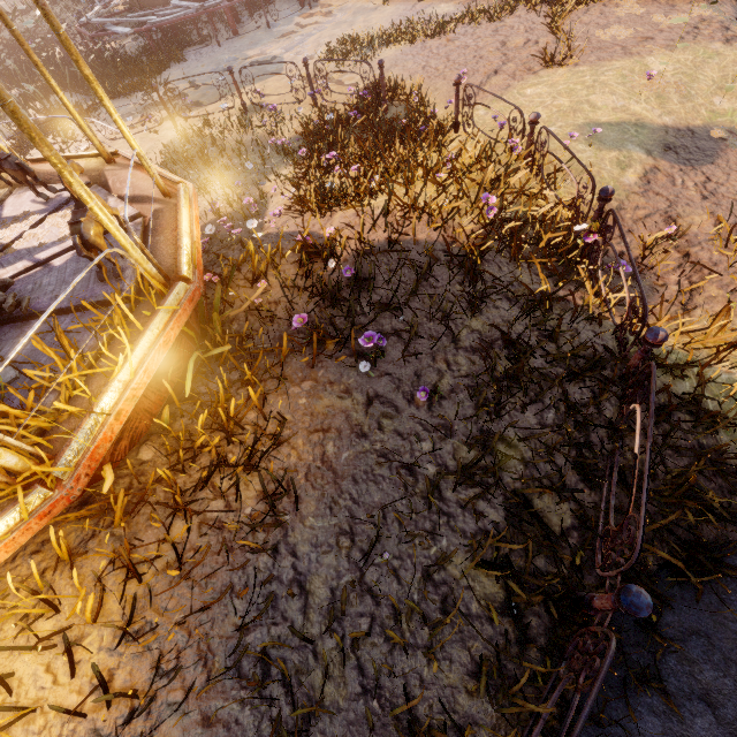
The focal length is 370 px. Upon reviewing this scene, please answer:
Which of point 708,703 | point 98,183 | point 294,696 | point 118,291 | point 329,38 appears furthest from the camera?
point 329,38

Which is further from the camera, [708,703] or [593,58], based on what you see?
[593,58]

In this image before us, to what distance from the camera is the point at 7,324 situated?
4090 millimetres

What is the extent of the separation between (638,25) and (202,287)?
11370 mm

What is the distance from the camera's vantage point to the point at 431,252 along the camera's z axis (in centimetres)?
418

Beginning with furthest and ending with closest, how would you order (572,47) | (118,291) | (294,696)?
(572,47) → (118,291) → (294,696)

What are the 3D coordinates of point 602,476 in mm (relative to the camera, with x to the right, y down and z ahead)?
(2061, 947, 3240)

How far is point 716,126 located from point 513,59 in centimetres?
448

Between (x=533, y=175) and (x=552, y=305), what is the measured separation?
283cm

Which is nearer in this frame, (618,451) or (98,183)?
(618,451)

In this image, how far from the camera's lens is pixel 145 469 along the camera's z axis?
11.5ft

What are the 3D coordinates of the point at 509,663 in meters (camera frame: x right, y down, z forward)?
(1.01, 2.12, 2.65)

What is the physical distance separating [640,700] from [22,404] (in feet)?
18.0

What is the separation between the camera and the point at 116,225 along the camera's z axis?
3162mm

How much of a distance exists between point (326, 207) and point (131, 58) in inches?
567

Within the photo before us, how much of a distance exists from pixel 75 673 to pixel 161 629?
19.8 inches

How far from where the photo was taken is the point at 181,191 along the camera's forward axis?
4.68m

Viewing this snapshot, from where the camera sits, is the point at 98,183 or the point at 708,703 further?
the point at 98,183

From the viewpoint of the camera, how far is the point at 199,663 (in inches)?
98.5

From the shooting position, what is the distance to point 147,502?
3221 millimetres

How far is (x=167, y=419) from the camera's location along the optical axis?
3734mm

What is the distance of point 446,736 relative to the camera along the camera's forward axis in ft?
7.10

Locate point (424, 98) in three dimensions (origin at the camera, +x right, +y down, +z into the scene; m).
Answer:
(1.16, -5.59, 7.63)
